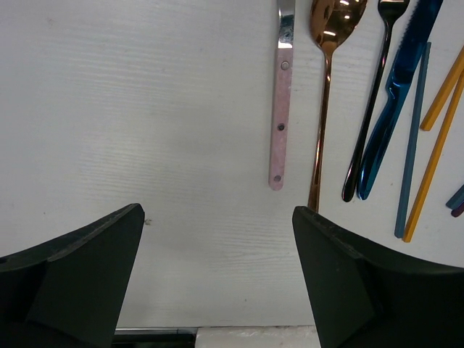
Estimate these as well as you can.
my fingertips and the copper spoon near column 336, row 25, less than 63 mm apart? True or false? False
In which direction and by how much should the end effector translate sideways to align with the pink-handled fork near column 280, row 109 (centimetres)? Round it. Something like 4 cm right.
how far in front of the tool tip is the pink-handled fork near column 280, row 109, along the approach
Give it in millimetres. 97 mm forward.
